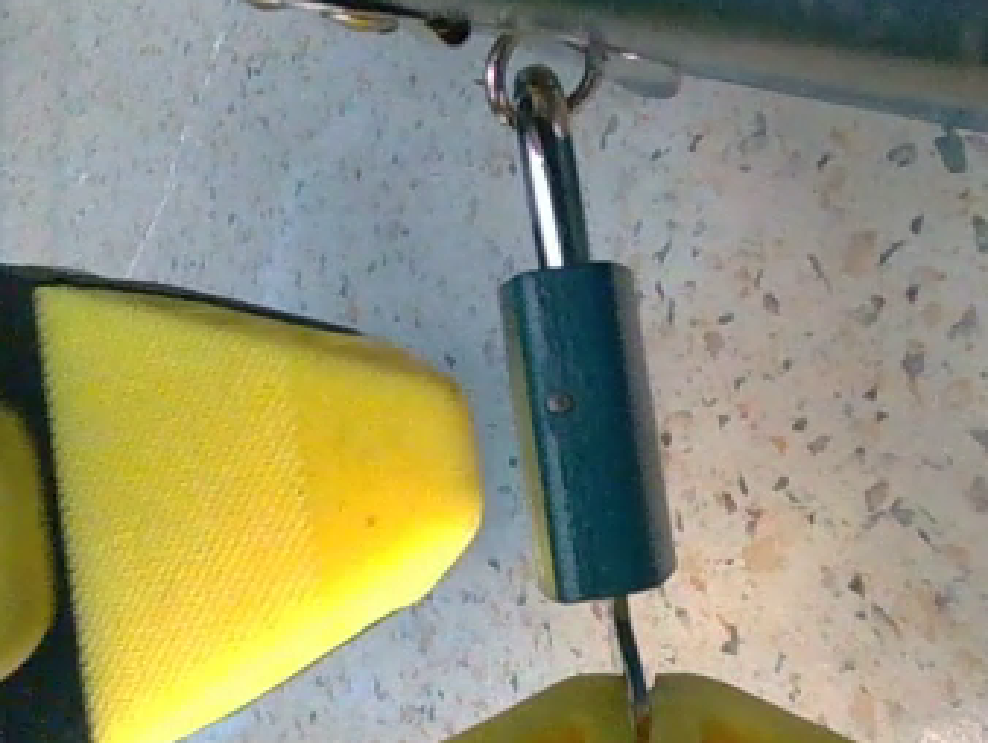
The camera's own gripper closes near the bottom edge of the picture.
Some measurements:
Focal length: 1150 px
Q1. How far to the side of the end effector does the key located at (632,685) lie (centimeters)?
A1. Left: 0.1 cm.

